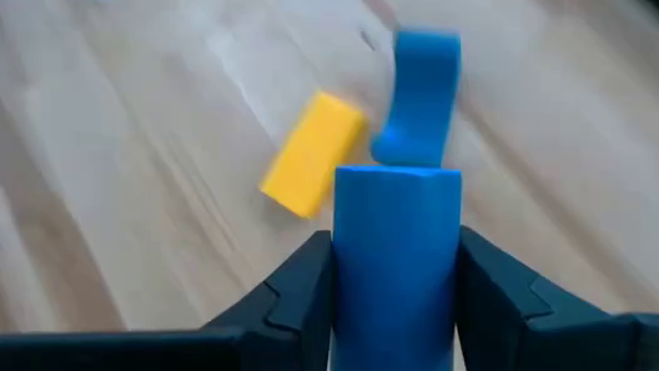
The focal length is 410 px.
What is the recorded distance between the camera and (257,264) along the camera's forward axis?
0.735 feet

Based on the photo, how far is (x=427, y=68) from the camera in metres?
0.190

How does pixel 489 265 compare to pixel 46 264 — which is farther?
pixel 46 264

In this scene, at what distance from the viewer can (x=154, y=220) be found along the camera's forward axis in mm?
248

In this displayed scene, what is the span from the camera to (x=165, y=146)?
0.253m

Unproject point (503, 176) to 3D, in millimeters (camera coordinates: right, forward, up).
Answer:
(84, 191, 4)

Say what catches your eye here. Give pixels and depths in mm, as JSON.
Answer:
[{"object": "yellow block", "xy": [311, 151], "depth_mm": 207}, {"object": "blue arch block", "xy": [422, 83], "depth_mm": 195}]

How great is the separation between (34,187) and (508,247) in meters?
0.300

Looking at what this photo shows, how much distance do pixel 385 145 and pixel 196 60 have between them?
0.143 metres

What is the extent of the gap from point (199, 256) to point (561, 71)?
0.705 feet

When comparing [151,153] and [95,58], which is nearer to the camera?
[151,153]

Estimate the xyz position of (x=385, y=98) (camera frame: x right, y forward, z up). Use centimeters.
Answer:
(3.0, 21.5, 4.7)

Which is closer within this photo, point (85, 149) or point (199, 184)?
point (199, 184)

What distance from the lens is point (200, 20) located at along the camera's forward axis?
258 millimetres

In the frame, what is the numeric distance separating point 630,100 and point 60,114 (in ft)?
1.116

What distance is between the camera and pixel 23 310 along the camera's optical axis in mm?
269

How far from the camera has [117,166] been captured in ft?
0.859

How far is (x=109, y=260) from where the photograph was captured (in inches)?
10.00
